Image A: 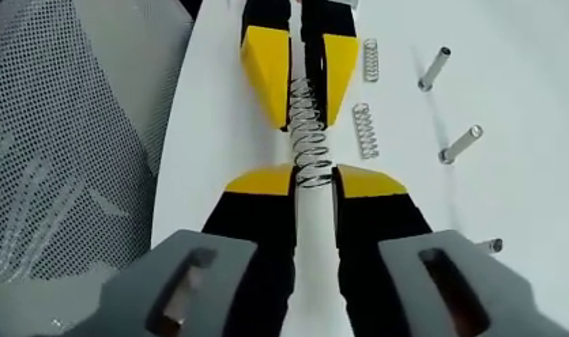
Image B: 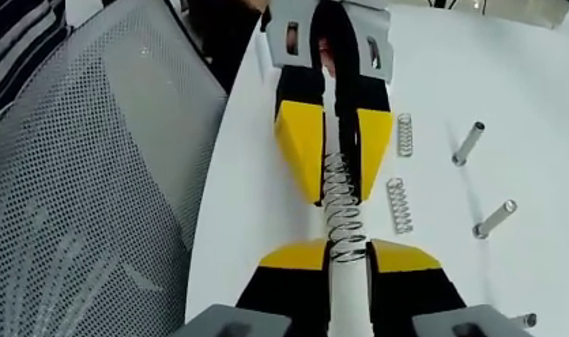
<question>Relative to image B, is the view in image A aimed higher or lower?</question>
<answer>lower</answer>
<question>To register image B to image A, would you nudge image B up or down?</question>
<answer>up</answer>
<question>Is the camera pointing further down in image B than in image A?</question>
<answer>no</answer>
